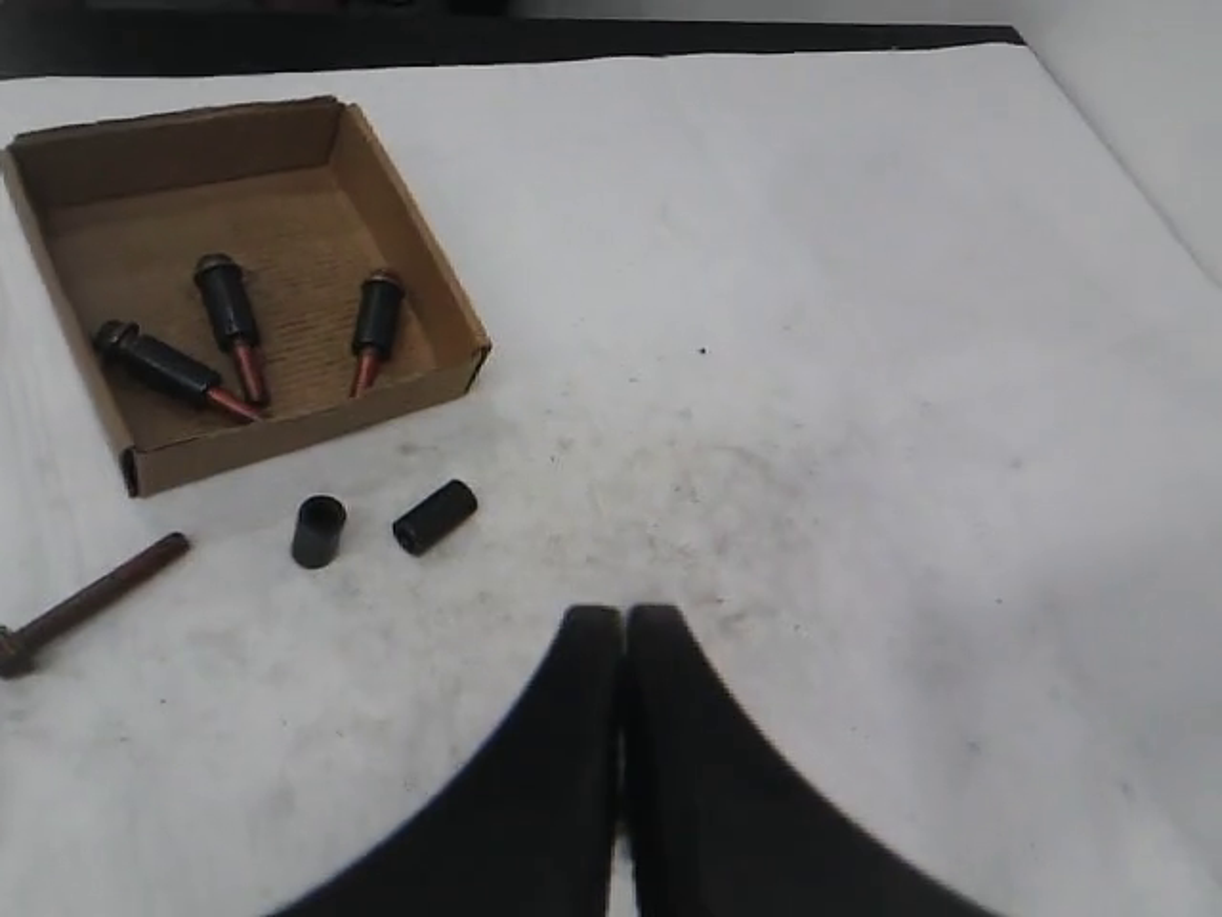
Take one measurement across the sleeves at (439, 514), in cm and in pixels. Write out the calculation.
Real size ≈ 3.7 cm
Edge pixels: (399, 545), (471, 491)
Size in pixels = √((471 - 399)² + (545 - 491)²) = 90 px
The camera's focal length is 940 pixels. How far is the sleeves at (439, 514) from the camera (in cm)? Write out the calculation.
Depth = focal length × real size / size in pixels = 940 × 3.7 / 90 = 38.6 cm
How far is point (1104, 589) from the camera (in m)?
0.53
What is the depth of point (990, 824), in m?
0.43
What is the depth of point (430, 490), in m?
0.42
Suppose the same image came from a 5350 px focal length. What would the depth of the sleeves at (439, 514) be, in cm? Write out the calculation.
Depth = focal length × real size / size in pixels = 5350 × 3.7 / 90 = 219.9 cm
